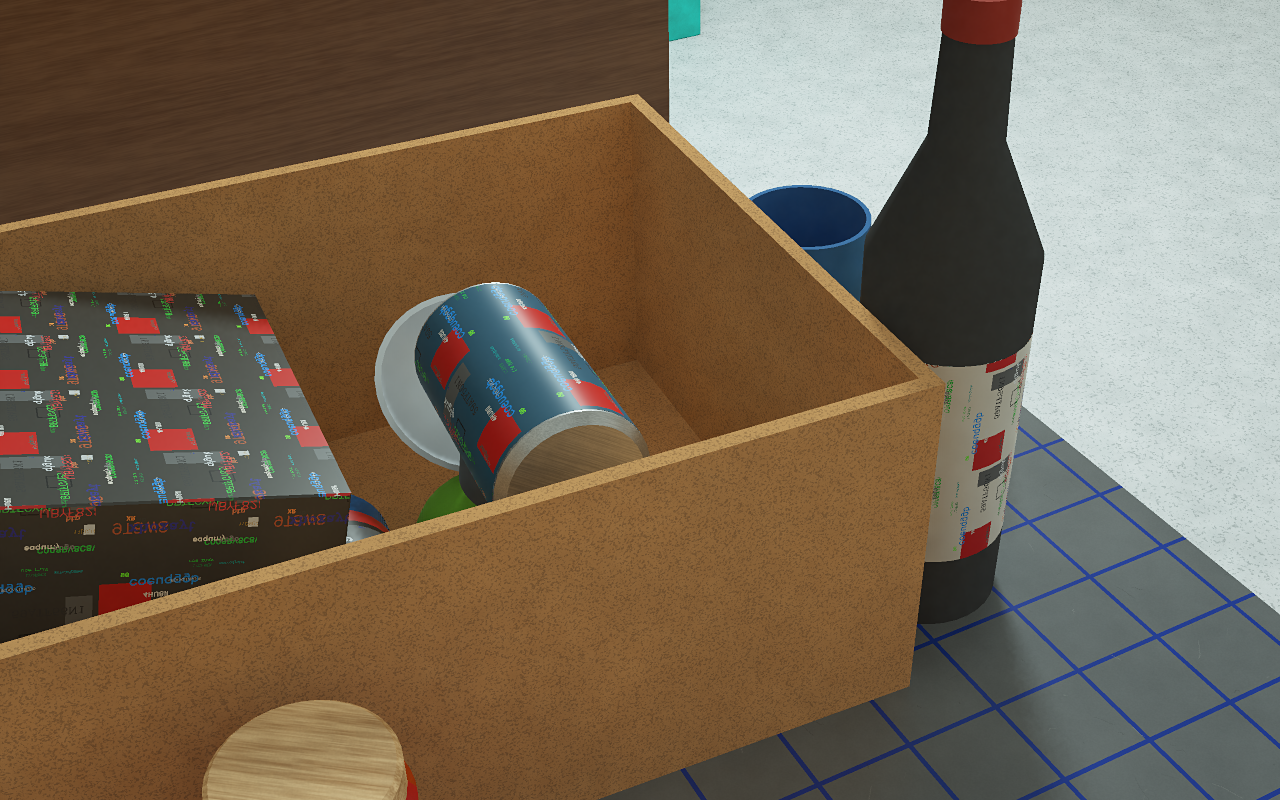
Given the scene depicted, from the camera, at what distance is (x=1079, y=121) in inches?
110.55

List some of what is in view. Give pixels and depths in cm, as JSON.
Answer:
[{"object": "can", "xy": [518, 393], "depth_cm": 59.8}]

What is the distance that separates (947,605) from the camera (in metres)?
0.724

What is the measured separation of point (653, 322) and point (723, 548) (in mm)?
292

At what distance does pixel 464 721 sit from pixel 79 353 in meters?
0.235

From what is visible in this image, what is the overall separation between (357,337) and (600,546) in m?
0.303

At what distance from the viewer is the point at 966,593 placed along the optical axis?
724 millimetres

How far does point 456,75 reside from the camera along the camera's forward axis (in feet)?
3.627

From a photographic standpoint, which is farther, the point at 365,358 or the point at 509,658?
the point at 365,358

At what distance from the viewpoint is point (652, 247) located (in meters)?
0.839

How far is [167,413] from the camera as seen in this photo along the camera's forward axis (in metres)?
0.617

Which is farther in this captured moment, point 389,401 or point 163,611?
point 389,401

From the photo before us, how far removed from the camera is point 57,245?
72.6cm

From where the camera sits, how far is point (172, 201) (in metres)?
0.738

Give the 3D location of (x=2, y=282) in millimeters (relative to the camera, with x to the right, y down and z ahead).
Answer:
(-304, -56, 725)

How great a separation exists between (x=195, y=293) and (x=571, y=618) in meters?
0.305

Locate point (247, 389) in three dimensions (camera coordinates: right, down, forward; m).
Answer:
(-0.168, -0.004, 0.650)

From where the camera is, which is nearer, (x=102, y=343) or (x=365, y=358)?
(x=102, y=343)
